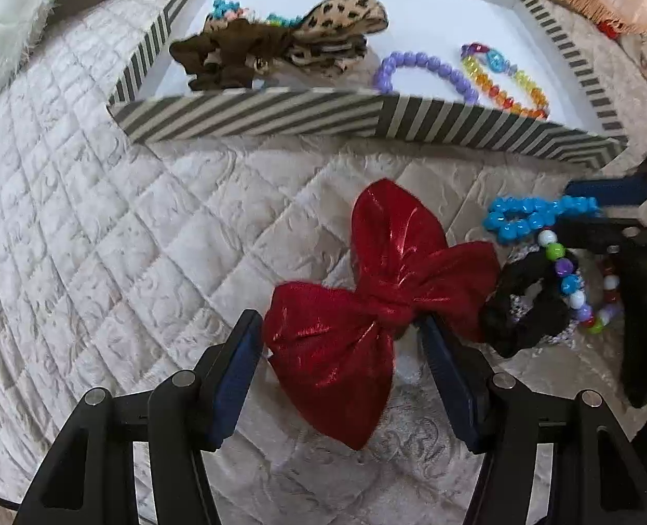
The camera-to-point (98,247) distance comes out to 141 millimeters.
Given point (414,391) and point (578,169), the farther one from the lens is point (578,169).
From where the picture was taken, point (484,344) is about 127 millimeters away.
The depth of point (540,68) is 190 millimeters.
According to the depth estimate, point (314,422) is 110 millimeters from the camera.
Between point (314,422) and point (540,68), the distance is 305 millimeters.
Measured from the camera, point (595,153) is 145 millimeters away.
